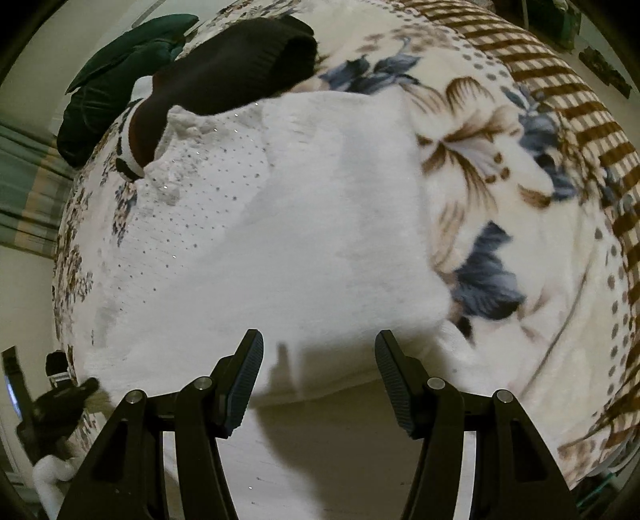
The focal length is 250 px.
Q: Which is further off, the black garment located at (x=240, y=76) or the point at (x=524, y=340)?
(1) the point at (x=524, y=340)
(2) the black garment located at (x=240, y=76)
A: 2
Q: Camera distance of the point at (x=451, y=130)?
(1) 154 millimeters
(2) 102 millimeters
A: 1
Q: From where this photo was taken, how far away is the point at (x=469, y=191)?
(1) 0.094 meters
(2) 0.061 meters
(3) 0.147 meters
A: 3
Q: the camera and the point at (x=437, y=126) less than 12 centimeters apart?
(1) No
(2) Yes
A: 1
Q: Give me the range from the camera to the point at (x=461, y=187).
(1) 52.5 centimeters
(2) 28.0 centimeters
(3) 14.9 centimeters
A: 3
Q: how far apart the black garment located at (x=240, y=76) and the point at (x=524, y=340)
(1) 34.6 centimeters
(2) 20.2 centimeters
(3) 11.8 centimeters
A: 1
